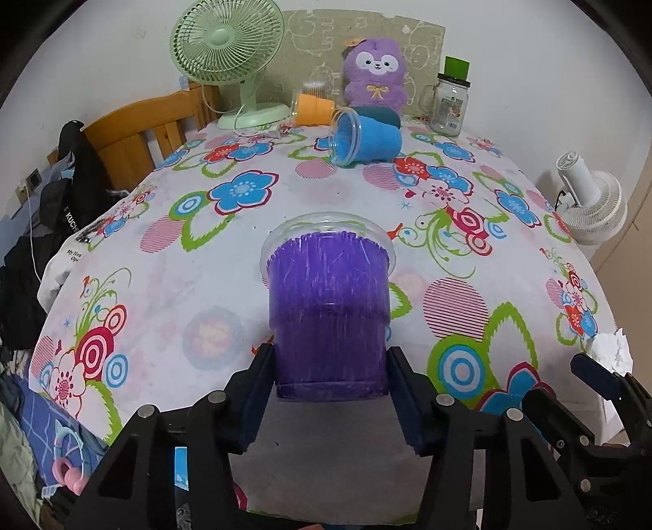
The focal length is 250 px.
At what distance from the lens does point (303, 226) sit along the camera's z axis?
117 mm

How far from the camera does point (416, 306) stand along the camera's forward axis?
6.87 inches

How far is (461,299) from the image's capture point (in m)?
0.178

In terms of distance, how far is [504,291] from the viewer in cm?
18.3

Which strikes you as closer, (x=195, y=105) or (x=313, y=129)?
(x=313, y=129)

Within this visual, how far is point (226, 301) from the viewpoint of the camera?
17.5 cm

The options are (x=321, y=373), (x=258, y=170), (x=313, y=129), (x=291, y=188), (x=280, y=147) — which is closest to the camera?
(x=321, y=373)

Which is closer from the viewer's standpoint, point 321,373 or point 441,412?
point 441,412

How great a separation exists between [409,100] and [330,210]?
0.510 metres

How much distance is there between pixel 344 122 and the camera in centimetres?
28.6

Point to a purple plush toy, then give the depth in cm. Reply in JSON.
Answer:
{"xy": [375, 73], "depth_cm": 38.2}

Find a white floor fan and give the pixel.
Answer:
(591, 204)

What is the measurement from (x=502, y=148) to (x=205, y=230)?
0.794 metres

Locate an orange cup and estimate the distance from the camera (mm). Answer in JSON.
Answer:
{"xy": [314, 109], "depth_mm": 375}

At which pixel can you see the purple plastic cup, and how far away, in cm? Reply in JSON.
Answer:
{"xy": [328, 322], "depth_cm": 9.8}

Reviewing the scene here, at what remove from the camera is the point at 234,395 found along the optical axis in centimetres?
7.8

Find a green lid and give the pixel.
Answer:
[457, 68]

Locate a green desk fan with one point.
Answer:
(228,45)

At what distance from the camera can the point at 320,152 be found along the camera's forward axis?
32.9cm

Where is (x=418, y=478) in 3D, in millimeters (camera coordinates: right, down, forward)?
(51, 110, 103)

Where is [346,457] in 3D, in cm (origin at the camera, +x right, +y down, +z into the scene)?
(1.0, 9.5, 11.4)

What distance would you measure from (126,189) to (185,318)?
923 mm

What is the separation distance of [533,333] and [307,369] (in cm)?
19.3
